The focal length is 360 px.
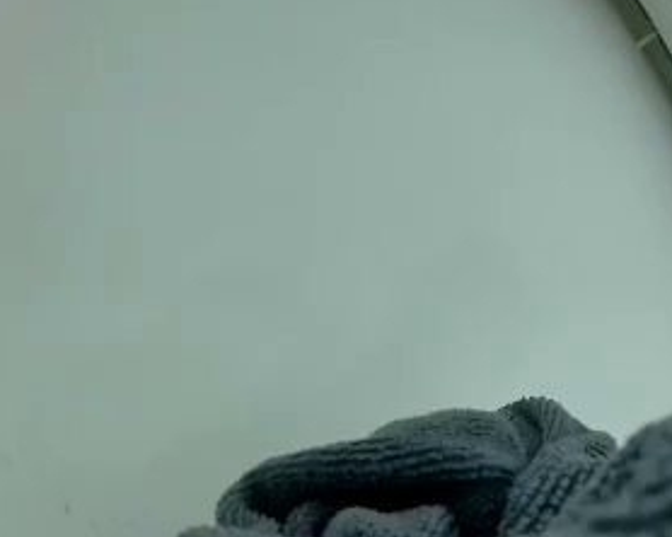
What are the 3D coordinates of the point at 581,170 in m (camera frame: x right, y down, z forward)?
(0.515, -0.250, 0.708)

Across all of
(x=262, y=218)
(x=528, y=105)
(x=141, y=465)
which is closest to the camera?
(x=141, y=465)

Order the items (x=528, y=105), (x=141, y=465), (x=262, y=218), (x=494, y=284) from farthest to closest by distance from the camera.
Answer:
1. (x=528, y=105)
2. (x=494, y=284)
3. (x=262, y=218)
4. (x=141, y=465)

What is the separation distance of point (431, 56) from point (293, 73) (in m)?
0.252

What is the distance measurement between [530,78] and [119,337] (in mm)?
846

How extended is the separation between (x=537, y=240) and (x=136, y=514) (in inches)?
27.49

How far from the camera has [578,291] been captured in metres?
0.612

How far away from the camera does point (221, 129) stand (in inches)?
17.68

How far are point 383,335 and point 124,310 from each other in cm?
28.7

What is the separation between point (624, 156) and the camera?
32.42 inches

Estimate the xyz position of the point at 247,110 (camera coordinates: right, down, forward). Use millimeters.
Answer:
(-110, -192, 467)

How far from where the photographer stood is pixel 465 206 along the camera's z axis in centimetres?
55.2

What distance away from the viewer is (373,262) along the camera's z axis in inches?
18.65

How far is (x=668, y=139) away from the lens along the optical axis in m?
1.029

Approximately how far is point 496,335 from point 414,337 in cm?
14.9

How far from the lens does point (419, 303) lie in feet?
1.577

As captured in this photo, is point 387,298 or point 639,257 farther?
point 639,257

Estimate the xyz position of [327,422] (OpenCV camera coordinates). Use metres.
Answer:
(-0.016, 0.172, 0.401)

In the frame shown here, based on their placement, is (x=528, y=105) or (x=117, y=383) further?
(x=528, y=105)

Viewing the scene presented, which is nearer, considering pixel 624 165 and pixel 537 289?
pixel 537 289

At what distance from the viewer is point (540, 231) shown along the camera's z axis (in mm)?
606

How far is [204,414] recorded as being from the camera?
0.366m

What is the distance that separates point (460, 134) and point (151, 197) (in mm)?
449
